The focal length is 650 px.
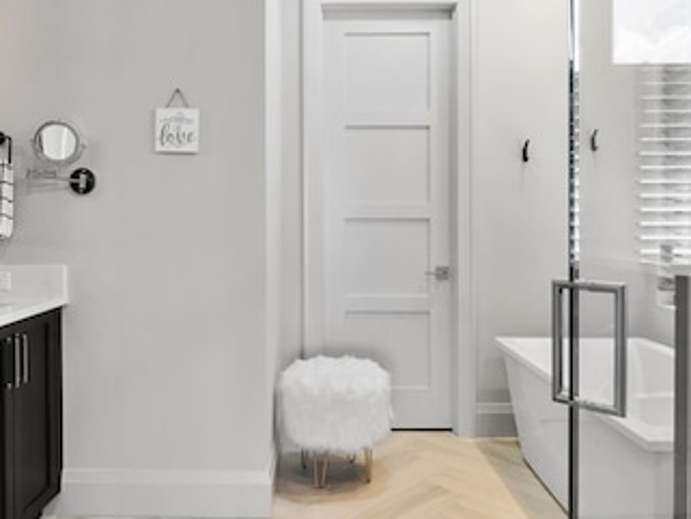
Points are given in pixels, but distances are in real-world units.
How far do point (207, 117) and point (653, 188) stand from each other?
5.74 feet

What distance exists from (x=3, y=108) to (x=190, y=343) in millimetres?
1206

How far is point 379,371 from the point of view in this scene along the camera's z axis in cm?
308

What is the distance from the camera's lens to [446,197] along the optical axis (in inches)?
142

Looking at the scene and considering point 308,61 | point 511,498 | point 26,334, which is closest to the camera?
point 26,334

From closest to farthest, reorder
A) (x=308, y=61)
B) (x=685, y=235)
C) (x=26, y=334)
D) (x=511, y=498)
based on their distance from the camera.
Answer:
(x=685, y=235)
(x=26, y=334)
(x=511, y=498)
(x=308, y=61)

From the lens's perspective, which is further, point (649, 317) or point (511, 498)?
point (511, 498)

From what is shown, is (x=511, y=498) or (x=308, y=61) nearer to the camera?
(x=511, y=498)

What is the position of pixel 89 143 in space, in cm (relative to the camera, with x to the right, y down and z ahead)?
(-103, -47, 254)

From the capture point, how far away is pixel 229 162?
8.41ft

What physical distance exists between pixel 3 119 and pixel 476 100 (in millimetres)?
2302

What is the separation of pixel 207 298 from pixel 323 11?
180cm

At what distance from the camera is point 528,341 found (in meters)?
3.39

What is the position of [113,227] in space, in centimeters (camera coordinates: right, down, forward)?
(-93, -13, 257)

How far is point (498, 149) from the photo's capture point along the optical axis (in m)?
3.51

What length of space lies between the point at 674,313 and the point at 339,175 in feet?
7.97

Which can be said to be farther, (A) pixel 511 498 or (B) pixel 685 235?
(A) pixel 511 498

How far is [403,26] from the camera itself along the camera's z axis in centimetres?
352

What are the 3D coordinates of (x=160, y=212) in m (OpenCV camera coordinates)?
(-0.74, -0.19, 2.57)

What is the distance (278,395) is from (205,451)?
432mm

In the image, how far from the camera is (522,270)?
11.7ft

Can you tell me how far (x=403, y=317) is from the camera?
143 inches

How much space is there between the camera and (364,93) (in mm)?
3551
